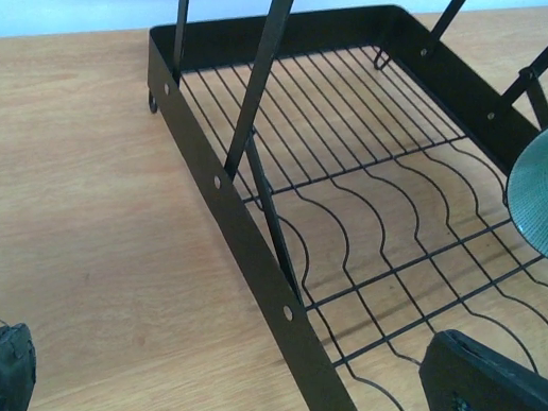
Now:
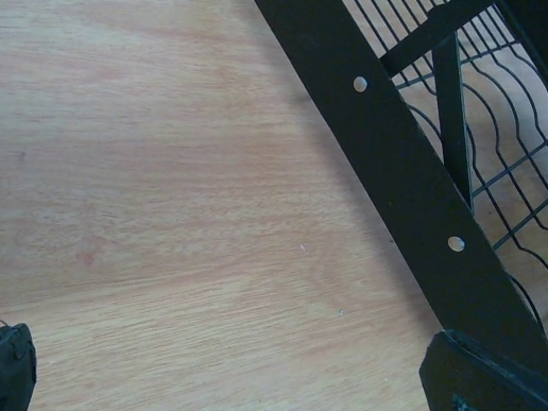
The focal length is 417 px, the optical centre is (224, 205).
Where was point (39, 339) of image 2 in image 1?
[113, 404]
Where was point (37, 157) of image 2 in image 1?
[98, 275]
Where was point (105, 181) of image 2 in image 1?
[146, 282]
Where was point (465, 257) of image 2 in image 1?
moved
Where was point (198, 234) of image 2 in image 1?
[220, 309]
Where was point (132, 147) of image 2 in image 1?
[162, 254]
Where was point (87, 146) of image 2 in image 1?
[131, 260]
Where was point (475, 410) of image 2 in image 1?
on the gripper
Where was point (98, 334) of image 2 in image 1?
[154, 396]
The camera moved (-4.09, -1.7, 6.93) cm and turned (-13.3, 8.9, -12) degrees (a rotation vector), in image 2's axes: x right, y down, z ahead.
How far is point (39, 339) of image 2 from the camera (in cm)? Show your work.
Match in image 1: (113, 404)
Lens distortion: small
Without the rotation = (113, 404) rotated by (13.3, -8.9, 12) degrees = (22, 271)
Disparity in y = 271 - 339 = -68 px
Pixels from centre = 271 - 205 = 66 px
Depth = (focal length * move down - pixels from centre * move ahead) / disparity = (417 * (-1.7) - 66 * 6.93) / (-68) = (-708.9 - 457.38) / (-68) = -1166.28 / (-68) = 17.2 cm
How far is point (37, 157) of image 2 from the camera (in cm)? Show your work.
Match in image 1: (98, 275)
Lens distortion: small
Without the rotation = (98, 275) rotated by (13.3, -8.9, 12) degrees = (22, 143)
Disparity in x = 22 - 37 = -15 px
Pixels from centre = 22 - 224 = -202 px
Depth = (focal length * move right - pixels from centre * move ahead) / disparity = (417 * (-4.09) - (-202) * 6.93) / (-15) = (-1705.53 - (-1399.86)) / (-15) = -305.67 / (-15) = 20.4 cm
